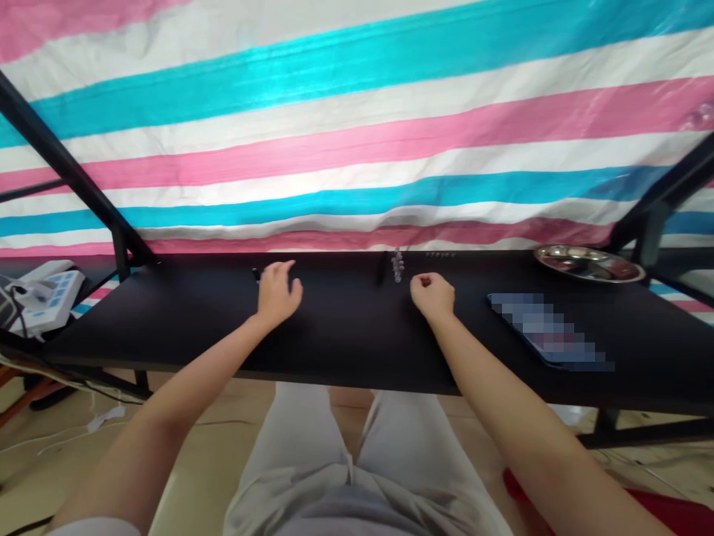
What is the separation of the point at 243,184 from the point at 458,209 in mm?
441

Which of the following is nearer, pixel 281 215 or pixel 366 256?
pixel 281 215

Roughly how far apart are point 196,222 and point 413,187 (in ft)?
1.638

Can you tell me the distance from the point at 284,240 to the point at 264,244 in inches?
2.26

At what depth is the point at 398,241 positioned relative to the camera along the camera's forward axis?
0.611 meters

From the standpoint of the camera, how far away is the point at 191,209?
1.522 feet

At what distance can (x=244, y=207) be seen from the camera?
0.474 metres

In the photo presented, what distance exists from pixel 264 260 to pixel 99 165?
474 millimetres

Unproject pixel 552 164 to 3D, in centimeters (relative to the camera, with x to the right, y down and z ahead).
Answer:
(30.0, -21.9, 47.7)

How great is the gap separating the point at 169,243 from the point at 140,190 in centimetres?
20.2

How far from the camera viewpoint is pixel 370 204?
533mm

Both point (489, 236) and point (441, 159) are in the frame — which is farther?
point (489, 236)

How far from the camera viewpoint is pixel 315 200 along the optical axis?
0.495 metres

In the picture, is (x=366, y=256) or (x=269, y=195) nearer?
(x=269, y=195)

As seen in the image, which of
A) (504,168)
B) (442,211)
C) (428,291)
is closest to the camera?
(428,291)

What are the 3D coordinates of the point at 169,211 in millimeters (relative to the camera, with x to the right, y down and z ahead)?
(-436, -179, 468)

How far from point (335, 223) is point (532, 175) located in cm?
34.9

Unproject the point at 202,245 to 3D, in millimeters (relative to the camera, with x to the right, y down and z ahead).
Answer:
(-418, -82, 562)

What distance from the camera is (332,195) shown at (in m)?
0.493

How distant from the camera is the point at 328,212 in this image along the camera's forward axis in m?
0.534

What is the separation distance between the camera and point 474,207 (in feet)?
1.827

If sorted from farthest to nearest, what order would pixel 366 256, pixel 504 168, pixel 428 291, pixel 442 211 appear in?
pixel 366 256
pixel 442 211
pixel 504 168
pixel 428 291

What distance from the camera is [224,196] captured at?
0.433 meters
